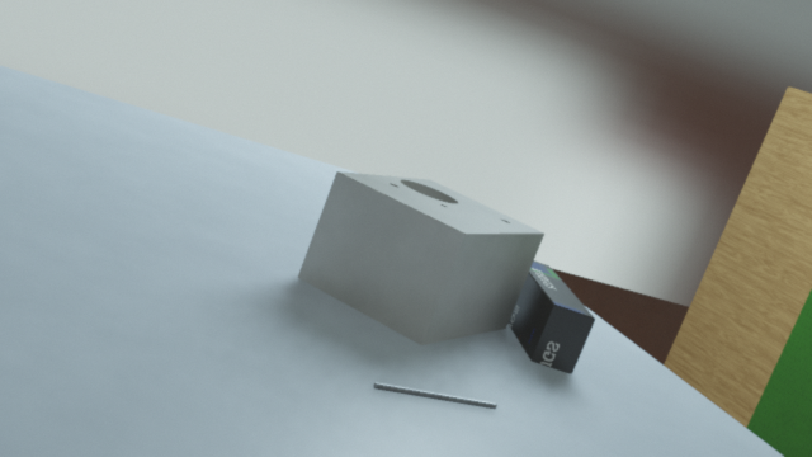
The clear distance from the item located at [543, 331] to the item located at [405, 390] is 12cm.
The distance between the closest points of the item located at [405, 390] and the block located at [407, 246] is 8cm.
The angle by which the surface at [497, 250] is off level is 90°.
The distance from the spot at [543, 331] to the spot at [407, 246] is 11cm.
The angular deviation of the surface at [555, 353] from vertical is 0°.
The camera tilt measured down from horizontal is 11°.
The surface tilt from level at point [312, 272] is 90°.
